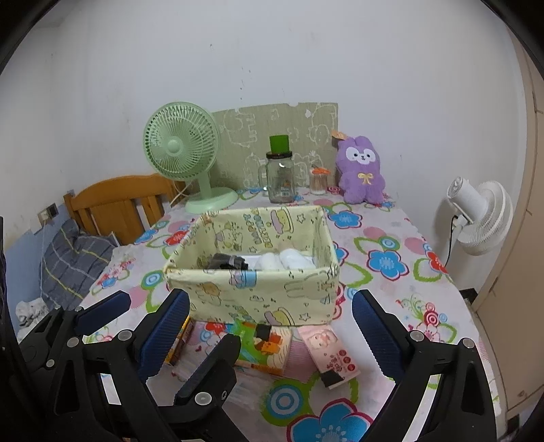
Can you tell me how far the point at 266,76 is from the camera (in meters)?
0.519

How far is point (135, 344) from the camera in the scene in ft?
0.202

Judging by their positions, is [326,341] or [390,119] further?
[390,119]

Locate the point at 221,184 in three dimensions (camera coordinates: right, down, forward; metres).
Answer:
(-0.178, -0.175, 0.734)

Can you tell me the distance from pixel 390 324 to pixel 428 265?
332mm

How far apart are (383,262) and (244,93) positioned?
24.10 inches

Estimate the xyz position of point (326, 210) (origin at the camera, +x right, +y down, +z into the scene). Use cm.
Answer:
(14.4, -5.7, 52.1)

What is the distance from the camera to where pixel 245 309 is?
9.06 inches

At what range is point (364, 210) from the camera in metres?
0.507

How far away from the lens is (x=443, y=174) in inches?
22.59

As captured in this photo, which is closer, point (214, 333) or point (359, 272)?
point (214, 333)

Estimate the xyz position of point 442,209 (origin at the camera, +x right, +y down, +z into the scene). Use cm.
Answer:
(70.6, -9.6, 64.2)

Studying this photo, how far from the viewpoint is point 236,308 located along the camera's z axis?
23.1cm

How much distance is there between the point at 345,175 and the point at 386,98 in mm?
319

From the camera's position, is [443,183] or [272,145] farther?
[443,183]

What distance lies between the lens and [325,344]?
21.2 centimetres

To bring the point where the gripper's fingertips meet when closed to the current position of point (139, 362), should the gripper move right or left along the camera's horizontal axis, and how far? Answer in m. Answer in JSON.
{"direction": "left", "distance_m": 0.050}

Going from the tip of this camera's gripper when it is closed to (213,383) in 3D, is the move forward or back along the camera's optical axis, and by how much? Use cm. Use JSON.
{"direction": "back", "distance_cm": 5.9}

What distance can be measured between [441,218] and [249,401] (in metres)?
0.920

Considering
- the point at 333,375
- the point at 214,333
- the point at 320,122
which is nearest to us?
the point at 333,375

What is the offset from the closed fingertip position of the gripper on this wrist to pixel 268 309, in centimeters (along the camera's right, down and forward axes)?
(-0.3, 5.1, 9.9)

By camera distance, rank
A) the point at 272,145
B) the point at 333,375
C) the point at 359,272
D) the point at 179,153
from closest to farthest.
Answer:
the point at 333,375
the point at 359,272
the point at 179,153
the point at 272,145

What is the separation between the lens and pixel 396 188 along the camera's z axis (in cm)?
64.4

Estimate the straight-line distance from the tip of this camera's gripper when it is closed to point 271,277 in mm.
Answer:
71

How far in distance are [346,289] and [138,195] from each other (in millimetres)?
859

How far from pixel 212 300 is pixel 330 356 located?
0.149 meters

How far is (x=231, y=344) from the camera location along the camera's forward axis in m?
0.100
